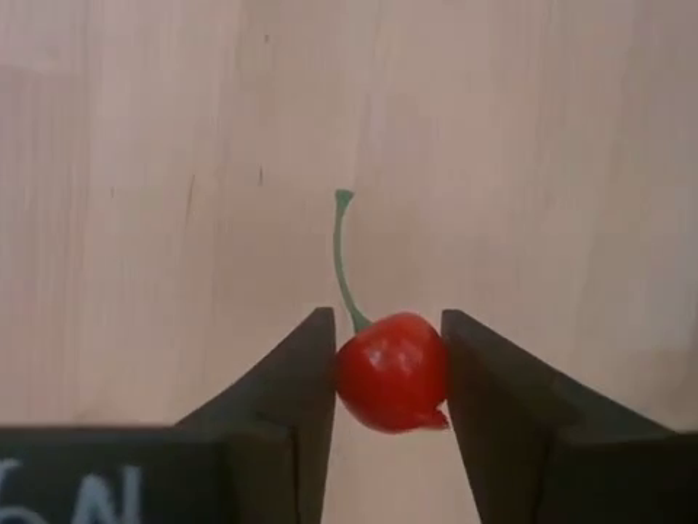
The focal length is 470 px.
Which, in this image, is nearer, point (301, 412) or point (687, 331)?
point (301, 412)

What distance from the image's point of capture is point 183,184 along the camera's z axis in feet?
0.56

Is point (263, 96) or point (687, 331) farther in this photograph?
point (687, 331)

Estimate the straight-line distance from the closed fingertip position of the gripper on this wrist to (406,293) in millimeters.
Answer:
74

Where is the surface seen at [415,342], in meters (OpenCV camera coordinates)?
(0.014, 0.017, 0.097)

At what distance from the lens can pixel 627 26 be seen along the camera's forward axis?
17.3 centimetres

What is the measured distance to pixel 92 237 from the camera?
0.17m

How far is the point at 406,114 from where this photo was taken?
0.568ft

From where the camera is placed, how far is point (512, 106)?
0.17 metres

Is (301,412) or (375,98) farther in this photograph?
(375,98)

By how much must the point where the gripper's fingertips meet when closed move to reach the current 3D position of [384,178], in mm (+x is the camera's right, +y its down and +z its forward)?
(3, -49, 67)

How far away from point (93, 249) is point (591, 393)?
0.17m

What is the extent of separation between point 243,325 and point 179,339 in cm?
2.5

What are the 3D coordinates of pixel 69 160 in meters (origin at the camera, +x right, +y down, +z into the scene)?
(-0.101, -0.036, 0.168)

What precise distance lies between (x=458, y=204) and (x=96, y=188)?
13.4 cm

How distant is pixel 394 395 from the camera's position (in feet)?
0.31

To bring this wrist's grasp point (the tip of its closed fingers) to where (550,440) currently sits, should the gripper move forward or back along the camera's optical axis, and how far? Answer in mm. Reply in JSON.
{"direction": "back", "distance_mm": 48}

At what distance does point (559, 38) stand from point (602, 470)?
6.61 inches

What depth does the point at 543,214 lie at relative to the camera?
18.2 centimetres

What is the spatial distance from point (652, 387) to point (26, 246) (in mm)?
252

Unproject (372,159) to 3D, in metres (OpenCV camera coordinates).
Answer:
(0.009, -0.038, 0.175)

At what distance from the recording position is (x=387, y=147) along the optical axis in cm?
17.4

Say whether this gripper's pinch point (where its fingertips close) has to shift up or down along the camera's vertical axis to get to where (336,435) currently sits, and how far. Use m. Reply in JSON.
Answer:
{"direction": "down", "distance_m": 0.052}

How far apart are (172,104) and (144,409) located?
116 millimetres

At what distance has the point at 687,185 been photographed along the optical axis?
0.18 meters

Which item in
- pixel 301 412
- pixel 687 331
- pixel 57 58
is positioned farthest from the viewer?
pixel 687 331

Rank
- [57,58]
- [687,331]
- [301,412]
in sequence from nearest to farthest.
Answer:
[301,412] < [57,58] < [687,331]
